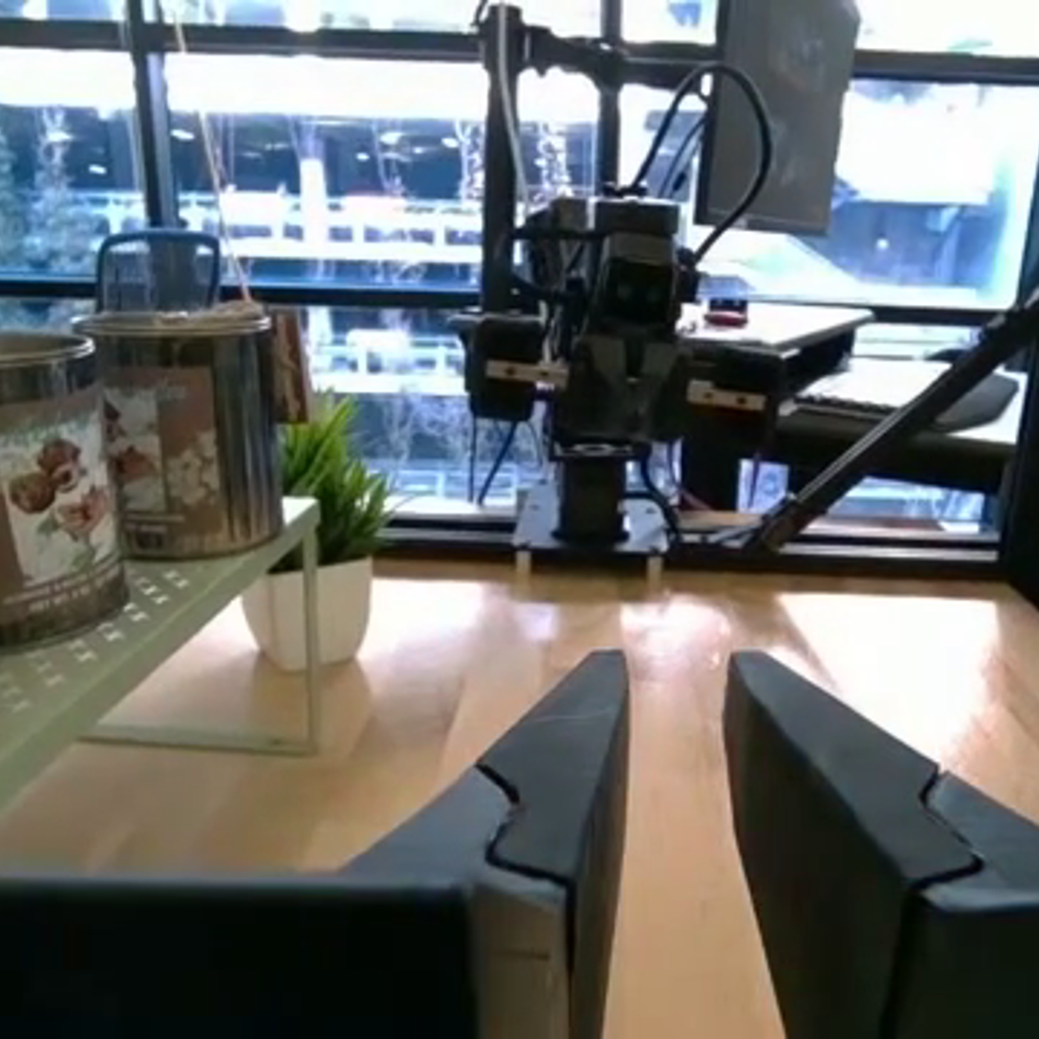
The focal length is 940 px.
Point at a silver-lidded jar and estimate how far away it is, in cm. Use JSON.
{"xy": [189, 362], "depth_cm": 35.4}
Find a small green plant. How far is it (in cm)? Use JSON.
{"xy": [330, 477], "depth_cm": 55.5}
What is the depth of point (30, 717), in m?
0.250
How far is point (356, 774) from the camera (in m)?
0.475
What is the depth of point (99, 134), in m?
3.294
